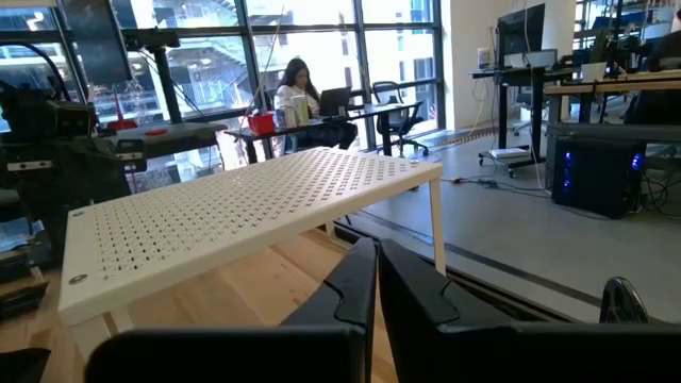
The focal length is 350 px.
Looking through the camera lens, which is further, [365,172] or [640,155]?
[640,155]

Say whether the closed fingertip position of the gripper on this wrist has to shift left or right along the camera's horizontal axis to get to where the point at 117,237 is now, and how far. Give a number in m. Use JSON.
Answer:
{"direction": "left", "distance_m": 0.191}

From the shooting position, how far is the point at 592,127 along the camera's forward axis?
252.5 cm

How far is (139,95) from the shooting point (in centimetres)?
312.3

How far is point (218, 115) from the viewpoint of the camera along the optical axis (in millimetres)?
3619

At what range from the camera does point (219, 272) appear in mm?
526

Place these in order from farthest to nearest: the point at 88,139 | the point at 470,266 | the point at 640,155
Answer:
the point at 640,155
the point at 470,266
the point at 88,139

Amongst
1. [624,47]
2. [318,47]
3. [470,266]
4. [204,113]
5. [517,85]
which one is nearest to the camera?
[470,266]

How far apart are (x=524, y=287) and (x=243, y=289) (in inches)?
67.33

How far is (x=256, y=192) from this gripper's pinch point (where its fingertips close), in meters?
0.252

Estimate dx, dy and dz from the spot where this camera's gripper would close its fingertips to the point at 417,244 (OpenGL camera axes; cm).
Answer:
(46.2, -33.4, -221.6)

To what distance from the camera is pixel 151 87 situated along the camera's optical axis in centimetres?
313.8

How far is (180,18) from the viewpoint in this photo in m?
3.281

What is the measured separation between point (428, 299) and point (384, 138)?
3.491m

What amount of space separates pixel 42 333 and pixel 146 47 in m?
1.189

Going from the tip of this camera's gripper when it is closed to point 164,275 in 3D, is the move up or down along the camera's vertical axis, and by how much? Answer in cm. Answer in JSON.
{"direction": "down", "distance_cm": 3.2}

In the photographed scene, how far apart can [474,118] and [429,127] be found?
66.9 centimetres

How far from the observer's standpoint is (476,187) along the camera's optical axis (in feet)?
10.427

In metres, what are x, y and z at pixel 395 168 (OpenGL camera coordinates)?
(0.049, 0.024, -0.358)

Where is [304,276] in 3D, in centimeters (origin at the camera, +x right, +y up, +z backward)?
(-6.3, -12.4, -50.8)

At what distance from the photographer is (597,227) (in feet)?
7.400

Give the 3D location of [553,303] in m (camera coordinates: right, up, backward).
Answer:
(0.981, -0.533, -1.627)

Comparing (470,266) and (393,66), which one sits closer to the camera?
(470,266)

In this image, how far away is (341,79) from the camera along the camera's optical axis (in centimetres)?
423.1

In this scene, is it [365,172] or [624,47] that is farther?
[624,47]

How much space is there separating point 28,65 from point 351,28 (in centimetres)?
315.6

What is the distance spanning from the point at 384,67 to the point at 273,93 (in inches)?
63.14
